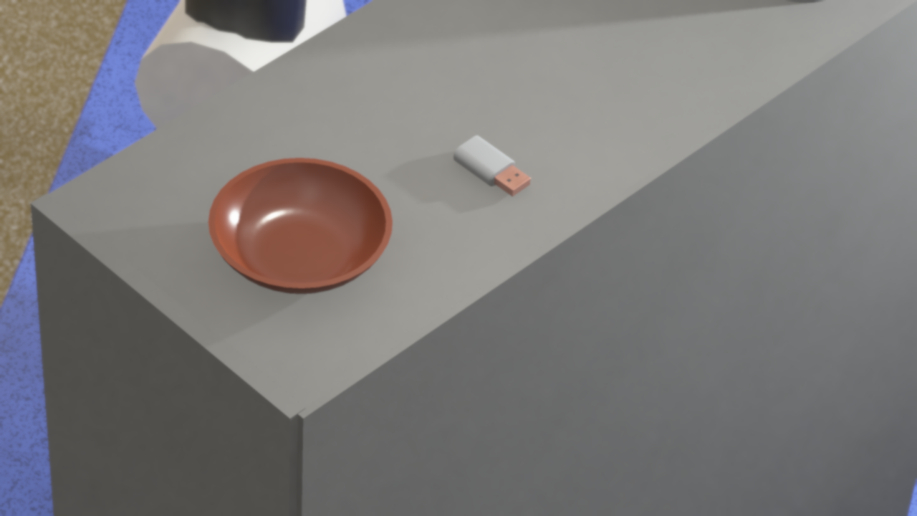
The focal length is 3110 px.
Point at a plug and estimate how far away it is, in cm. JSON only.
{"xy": [491, 165], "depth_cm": 143.1}
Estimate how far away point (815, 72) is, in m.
1.503
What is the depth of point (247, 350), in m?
1.356
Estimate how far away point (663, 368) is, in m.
1.564
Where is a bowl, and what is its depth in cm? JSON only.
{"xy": [300, 225], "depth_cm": 140.5}
